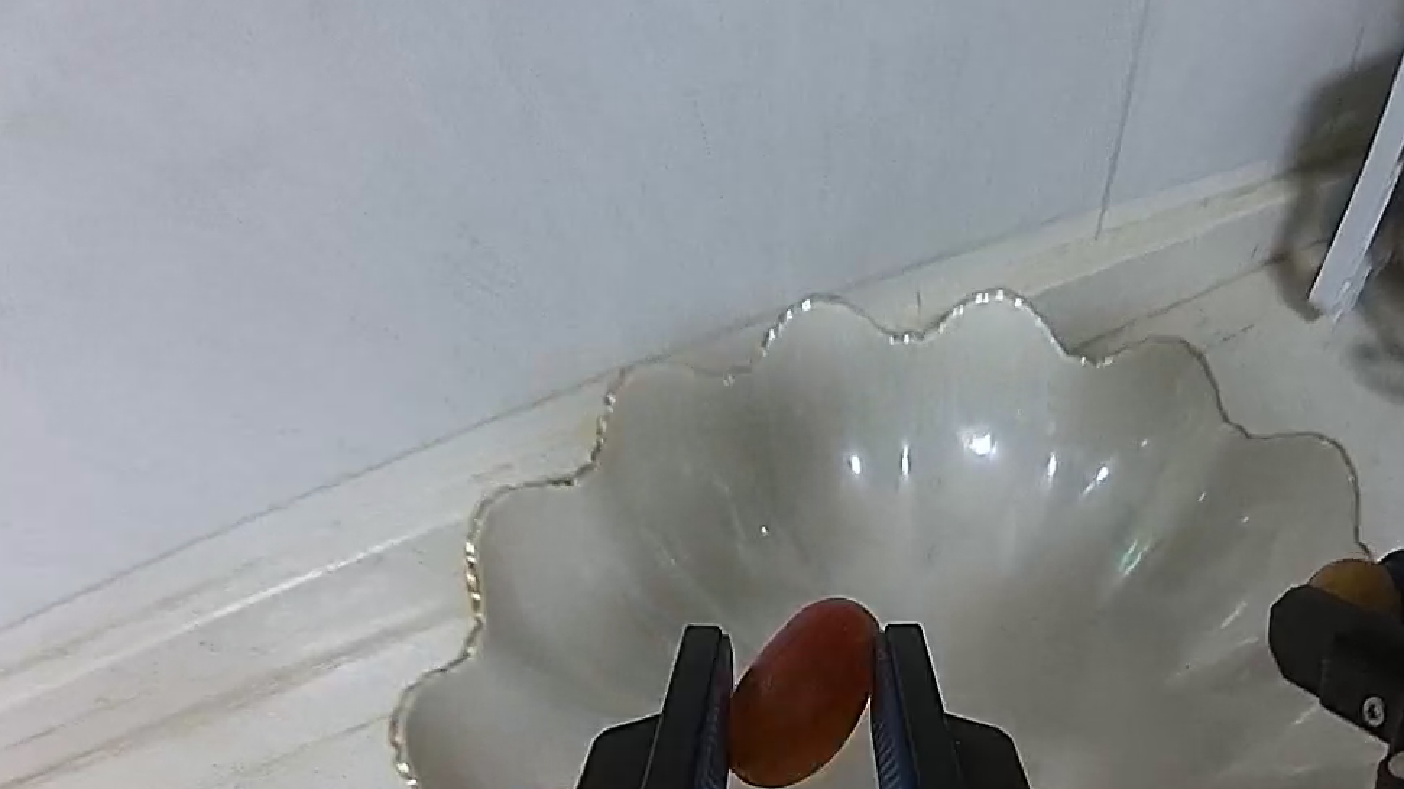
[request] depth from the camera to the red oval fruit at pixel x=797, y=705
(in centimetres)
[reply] approximately 10.4 centimetres
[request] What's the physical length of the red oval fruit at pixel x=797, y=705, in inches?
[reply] approximately 1.1 inches
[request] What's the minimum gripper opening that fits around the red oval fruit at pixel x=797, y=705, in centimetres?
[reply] approximately 1.5 centimetres
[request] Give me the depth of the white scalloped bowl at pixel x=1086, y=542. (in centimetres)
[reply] approximately 28.6 centimetres
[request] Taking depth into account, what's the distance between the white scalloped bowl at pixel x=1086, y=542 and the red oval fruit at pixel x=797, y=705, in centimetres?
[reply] approximately 20.6 centimetres
